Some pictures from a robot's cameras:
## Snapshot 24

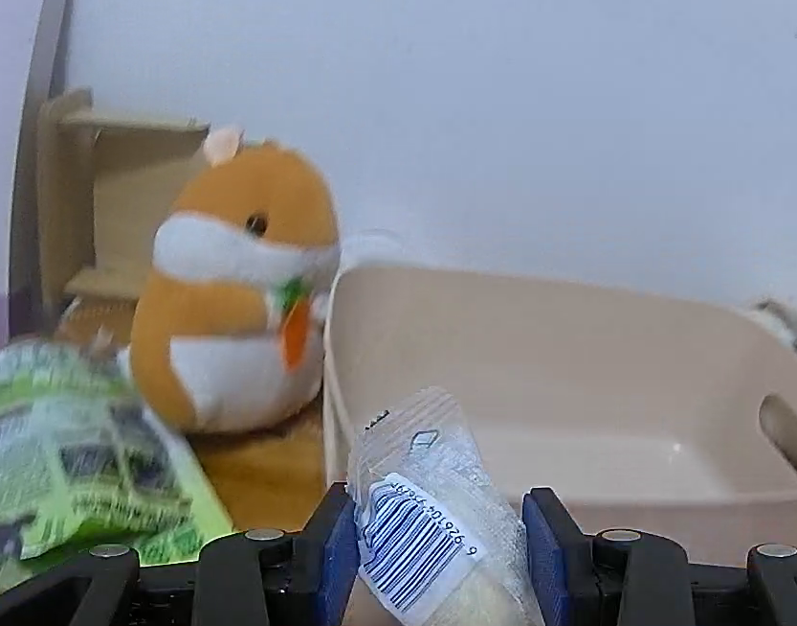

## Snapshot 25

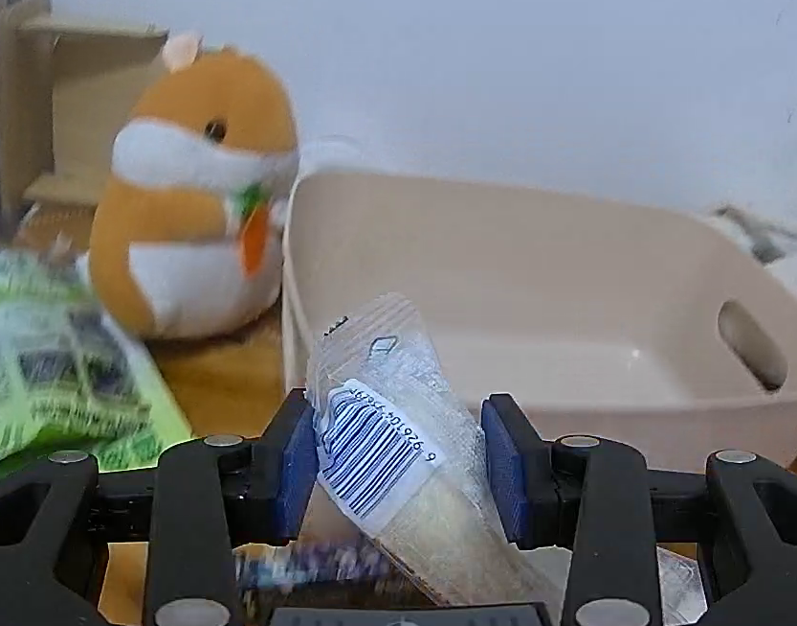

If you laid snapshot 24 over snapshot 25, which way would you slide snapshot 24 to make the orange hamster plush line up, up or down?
up
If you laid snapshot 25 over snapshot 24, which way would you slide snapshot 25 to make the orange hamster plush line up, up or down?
down
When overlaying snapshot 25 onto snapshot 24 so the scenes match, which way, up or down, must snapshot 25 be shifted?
down
